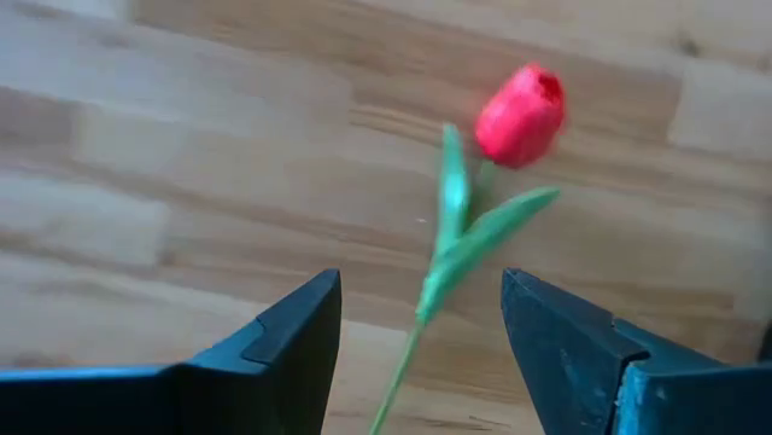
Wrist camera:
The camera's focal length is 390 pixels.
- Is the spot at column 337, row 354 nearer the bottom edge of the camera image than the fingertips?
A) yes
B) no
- A) yes
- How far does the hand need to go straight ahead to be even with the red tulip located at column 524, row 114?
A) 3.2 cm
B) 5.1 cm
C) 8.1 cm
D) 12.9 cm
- C) 8.1 cm
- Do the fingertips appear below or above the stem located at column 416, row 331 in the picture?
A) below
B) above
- B) above
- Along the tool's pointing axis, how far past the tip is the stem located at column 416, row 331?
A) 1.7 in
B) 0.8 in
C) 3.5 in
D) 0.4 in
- C) 3.5 in
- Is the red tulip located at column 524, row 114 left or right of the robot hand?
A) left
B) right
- B) right
